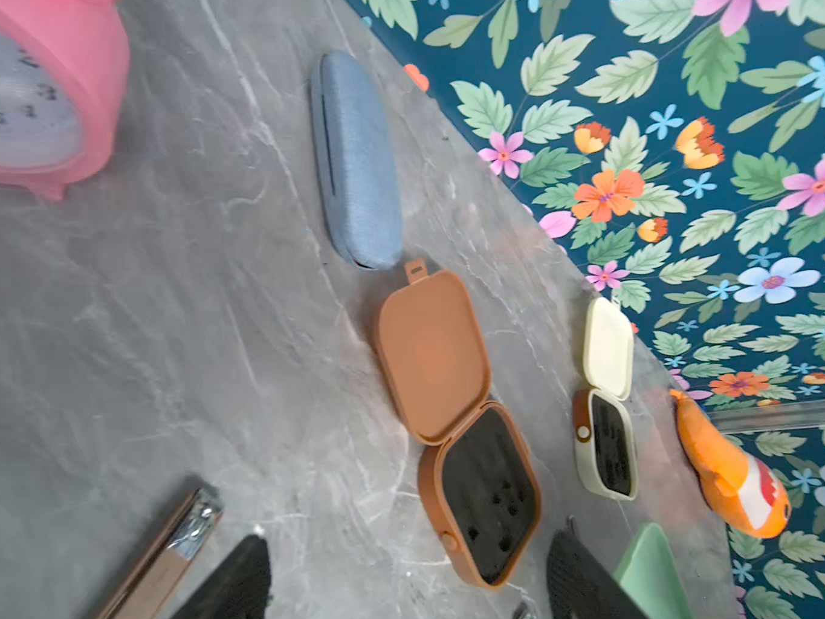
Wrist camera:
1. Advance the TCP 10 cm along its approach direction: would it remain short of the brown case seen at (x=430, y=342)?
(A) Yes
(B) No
(A)
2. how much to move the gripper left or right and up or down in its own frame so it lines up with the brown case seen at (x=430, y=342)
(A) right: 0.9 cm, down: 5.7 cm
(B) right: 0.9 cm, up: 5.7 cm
(A)
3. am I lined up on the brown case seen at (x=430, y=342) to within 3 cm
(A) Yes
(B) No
(B)
